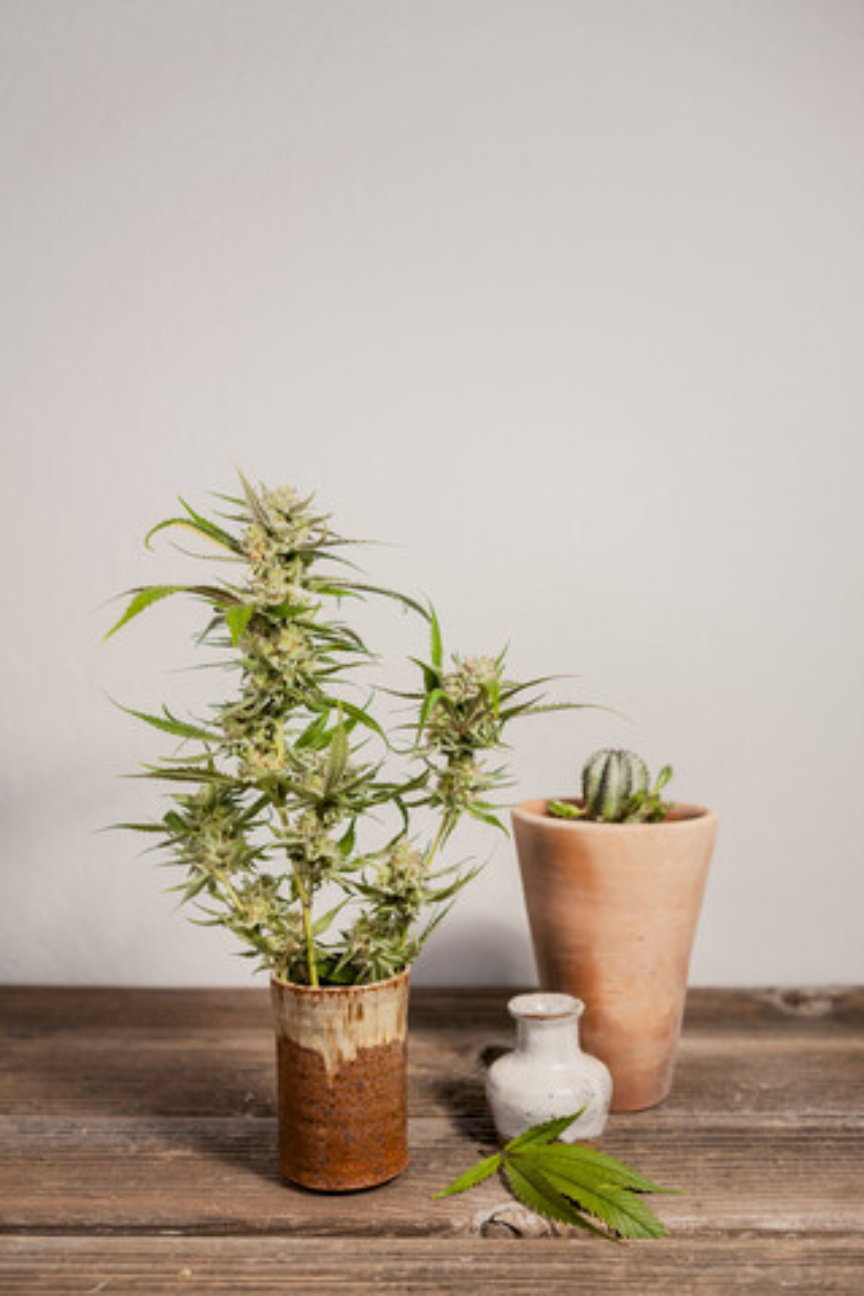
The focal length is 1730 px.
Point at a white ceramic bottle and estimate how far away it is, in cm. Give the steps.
Pixel: (549, 1073)
Opposite edges: (541, 994), (565, 1140)
Span in the image = sqrt((565 - 541)^2 + (1140 - 994)^2) = 148 px
True span ≈ 8.0 cm
Depth = focal length * true span / span in the image = 1730 * 8.0 / 148 = 93.5 cm
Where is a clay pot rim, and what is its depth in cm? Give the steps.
Pixel: (589, 824)
Opposite edges: (511, 814), (716, 819)
Span in the image = sqrt((716 - 511)^2 + (819 - 814)^2) = 205 px
True span ≈ 12.6 cm
Depth = focal length * true span / span in the image = 1730 * 12.6 / 205 = 106.3 cm
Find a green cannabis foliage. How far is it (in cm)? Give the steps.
Pixel: (317, 757)
Opposite edges: (263, 487), (360, 984)
Span in the image = sqrt((360 - 263)^2 + (984 - 487)^2) = 506 px
True span ≈ 25.8 cm
Depth = focal length * true span / span in the image = 1730 * 25.8 / 506 = 88.2 cm
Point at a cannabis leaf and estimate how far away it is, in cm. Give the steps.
Pixel: (571, 1183)
Opposite edges: (487, 1156), (665, 1227)
Span in the image = sqrt((665 - 487)^2 + (1227 - 1156)^2) = 192 px
True span ≈ 9.7 cm
Depth = focal length * true span / span in the image = 1730 * 9.7 / 192 = 87.4 cm
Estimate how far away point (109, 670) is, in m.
1.226
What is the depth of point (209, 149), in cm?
121.8
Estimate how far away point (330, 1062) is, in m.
0.885
